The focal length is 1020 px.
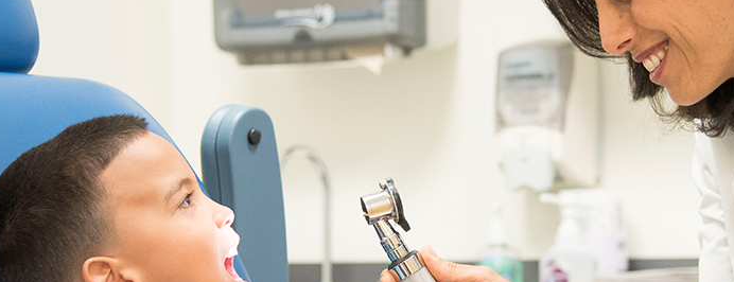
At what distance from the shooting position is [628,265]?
2226 millimetres

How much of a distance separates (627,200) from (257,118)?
129 centimetres

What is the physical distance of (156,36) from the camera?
263 centimetres

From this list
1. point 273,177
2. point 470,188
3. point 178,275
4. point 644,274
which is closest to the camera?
point 178,275

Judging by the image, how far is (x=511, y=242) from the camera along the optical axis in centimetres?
231

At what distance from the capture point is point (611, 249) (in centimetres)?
212

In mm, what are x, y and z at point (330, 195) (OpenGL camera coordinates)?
(-87, -132, -2480)

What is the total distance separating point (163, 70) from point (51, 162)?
1.77 m

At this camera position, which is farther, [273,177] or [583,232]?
[583,232]

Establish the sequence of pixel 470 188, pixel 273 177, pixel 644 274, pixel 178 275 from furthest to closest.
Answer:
pixel 470 188
pixel 644 274
pixel 273 177
pixel 178 275

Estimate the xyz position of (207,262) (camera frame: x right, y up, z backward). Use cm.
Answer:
(-14, -11, -94)

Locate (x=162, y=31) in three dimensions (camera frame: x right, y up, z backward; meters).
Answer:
(-0.52, 0.28, -2.66)

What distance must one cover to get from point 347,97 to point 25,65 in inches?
55.9

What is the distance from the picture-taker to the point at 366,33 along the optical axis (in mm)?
2180

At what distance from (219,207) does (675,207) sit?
1448 mm

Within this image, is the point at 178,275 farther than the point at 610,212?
No

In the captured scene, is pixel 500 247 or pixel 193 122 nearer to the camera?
pixel 500 247

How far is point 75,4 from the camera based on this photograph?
233cm

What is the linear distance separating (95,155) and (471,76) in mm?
1537

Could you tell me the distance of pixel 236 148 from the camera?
113 centimetres

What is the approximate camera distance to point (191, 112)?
2625 millimetres

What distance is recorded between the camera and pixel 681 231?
7.18ft

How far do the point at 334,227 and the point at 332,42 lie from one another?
1.62ft
